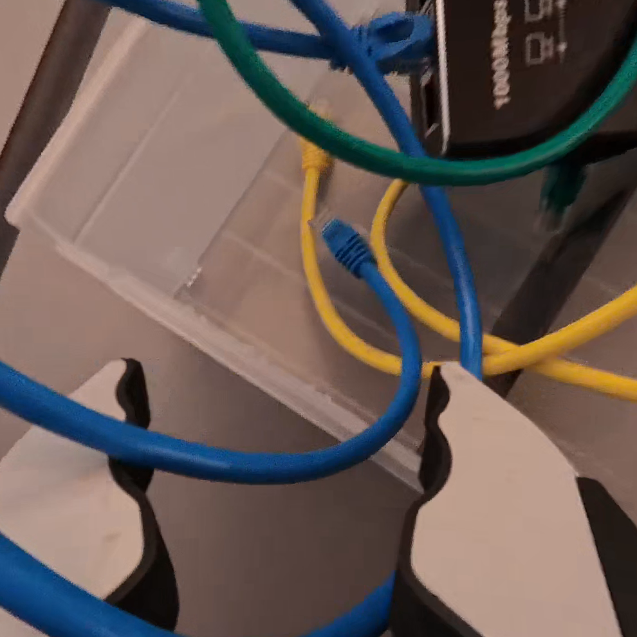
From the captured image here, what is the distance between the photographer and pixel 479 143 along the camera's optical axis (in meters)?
0.16

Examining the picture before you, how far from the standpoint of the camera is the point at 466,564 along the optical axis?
0.230ft

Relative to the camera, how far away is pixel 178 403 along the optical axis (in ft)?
0.76

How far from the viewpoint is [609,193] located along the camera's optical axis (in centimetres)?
18.8

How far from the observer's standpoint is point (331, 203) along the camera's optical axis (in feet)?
0.83

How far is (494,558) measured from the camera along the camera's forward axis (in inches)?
2.81

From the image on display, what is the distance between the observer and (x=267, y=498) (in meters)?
0.22

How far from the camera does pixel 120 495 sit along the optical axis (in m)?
0.08

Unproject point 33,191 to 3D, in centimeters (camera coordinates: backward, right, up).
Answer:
(-14.5, -7.9, 3.3)

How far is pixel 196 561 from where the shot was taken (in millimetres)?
214

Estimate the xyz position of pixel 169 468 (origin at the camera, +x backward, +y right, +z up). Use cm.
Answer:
(-8.7, -2.7, -2.7)
